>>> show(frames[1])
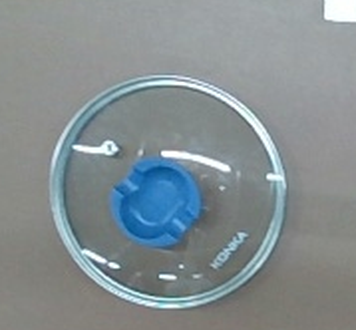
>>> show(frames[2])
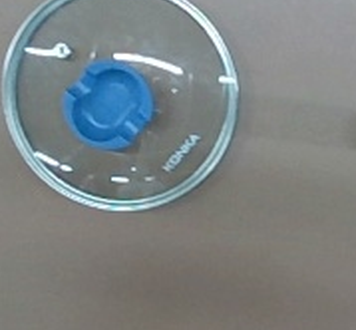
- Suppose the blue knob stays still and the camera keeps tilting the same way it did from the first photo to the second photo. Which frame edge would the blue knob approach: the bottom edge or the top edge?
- The top edge
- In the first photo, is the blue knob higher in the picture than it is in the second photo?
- No
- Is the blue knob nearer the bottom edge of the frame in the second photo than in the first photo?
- No
